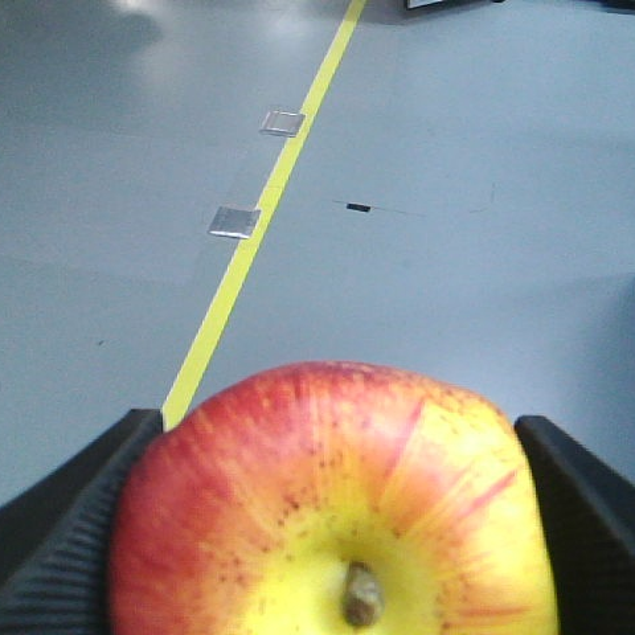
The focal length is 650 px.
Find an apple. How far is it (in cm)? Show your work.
Position in the image: (332, 496)
Endpoints: (121, 498), (535, 498)
Apparent span = 535 - 121 = 414 px
Physical span ≈ 6.5 cm
Depth = focal length * physical span / apparent span = 650 * 6.5 / 414 = 10.2 cm
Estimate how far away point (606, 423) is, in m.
1.337
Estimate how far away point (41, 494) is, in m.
0.096
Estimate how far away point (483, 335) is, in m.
1.491
